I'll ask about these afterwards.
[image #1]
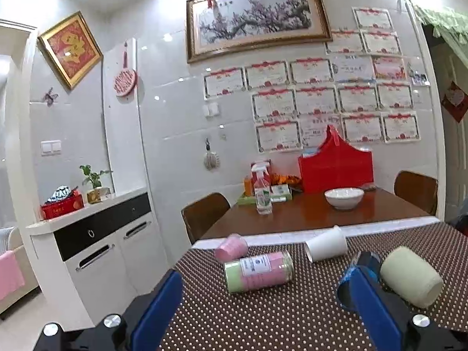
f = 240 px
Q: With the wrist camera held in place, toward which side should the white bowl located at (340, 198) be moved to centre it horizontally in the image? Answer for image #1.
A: Left.
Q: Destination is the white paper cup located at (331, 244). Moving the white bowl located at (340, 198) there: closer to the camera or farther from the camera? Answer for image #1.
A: Closer.
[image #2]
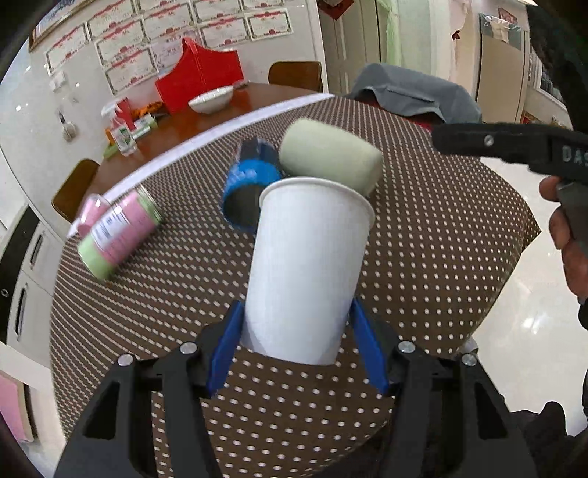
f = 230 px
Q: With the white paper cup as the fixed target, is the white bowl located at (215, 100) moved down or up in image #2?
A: Down.
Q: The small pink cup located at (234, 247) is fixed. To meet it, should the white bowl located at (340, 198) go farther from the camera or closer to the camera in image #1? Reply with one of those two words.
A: Closer.
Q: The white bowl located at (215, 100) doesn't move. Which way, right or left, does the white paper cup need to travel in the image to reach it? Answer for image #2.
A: Left.
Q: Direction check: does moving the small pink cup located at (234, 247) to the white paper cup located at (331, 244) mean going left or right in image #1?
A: Right.
